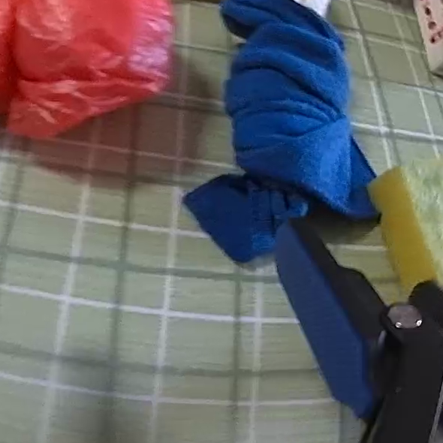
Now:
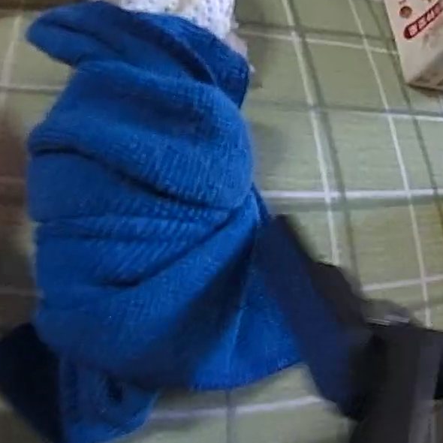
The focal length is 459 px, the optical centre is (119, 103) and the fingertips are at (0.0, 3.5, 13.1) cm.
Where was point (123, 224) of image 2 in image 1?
[296, 105]
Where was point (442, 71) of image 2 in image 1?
out of view
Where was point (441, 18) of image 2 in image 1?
out of view
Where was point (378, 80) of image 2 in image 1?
[412, 68]
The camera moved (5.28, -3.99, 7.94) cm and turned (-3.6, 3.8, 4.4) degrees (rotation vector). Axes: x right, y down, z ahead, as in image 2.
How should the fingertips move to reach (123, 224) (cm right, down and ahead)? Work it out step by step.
Same point in image 1: (296, 105)
Lens distortion: noticeable, but triangulation still works here
Corrected for the turn = (296, 105) rotated by (3.6, -3.8, -4.4) degrees = (261, 64)
Parallax in y = 64 − 224 = -160 px
Pixels from centre = 64 − 103 = -39 px
Depth = (focal length × move down − pixels from centre × move ahead) / parallax = (459 × (-3.99) − (-39) × 7.94) / (-160) = (-1831.41 − (-309.66)) / (-160) = -1521.75 / (-160) = 9.5 cm
Right of the camera = (x − centre x) × depth / focal length = (123 − 119) × 9.5 / 459 = 0.1 cm
Down from the camera = (y − centre y) × depth / focal length = (224 − 103) × 9.5 / 459 = 2.5 cm
Offset = (right, down, depth) − fingertips = (0.1, 2.5, 9.5) − (0.0, 3.5, 13.1) = (0.1, -1.0, -3.6) cm
Between the fingers? no
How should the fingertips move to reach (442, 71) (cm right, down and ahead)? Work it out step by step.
Same point in image 1: out of view, so can't triangulate
Depth ≈ 15.1 cm
Right of the camera ≈ 13.0 cm
Down from the camera ≈ -1.3 cm
Offset = (right, down, depth) − fingertips = (13.0, -1.3, 15.1) − (0.0, 3.5, 13.1) = (13.0, -4.8, 2.0) cm
Between the fingers? no
